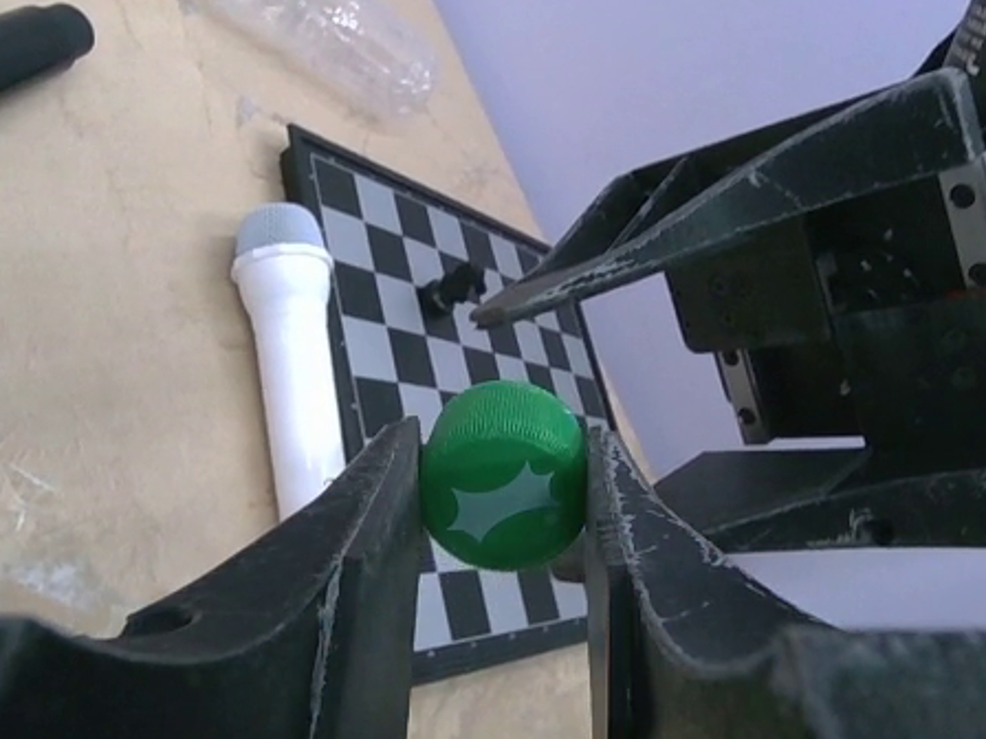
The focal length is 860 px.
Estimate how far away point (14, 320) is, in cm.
33.2
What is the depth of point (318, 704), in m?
0.067
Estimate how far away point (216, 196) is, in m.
0.455
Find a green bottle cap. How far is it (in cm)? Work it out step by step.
Position in the image: (502, 476)
Opposite edges: (502, 381), (502, 568)
Size in the image = 568 - 381 = 187 px
Actual size ≈ 3.0 cm
Distance = focal length × actual size / size in the image = 860 × 3.0 / 187 = 13.8 cm
